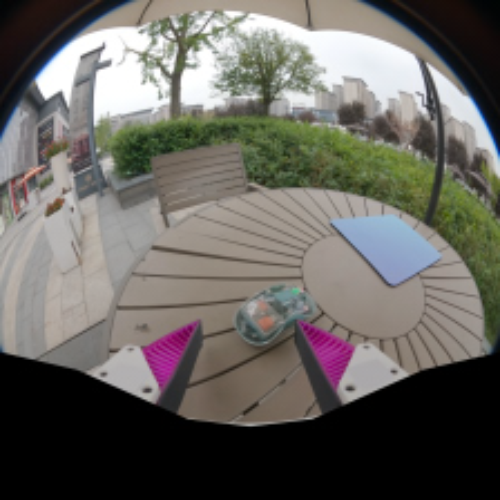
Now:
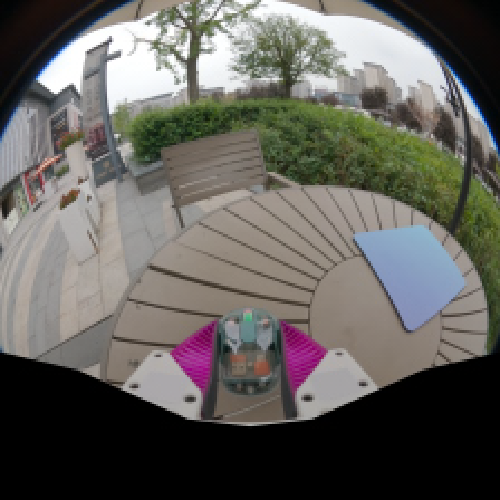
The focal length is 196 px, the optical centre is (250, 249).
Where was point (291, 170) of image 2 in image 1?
[268, 185]
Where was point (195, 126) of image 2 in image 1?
[176, 141]
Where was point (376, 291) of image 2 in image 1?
[354, 257]
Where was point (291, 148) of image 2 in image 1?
[268, 164]
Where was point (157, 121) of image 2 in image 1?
[140, 135]
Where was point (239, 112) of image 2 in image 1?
[219, 130]
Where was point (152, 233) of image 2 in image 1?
[134, 245]
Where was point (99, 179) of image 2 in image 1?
[81, 192]
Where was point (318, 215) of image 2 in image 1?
[298, 208]
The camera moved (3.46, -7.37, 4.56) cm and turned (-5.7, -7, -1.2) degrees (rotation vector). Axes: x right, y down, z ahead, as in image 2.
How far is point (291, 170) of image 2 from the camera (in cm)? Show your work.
Match in image 1: (268, 185)
Lens distortion: too large to triangulate
Depth by eye ≈ 212.4 cm
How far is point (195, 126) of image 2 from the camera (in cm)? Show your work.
Match in image 1: (176, 141)
Lens distortion: too large to triangulate
Depth by eye ≈ 267.2 cm
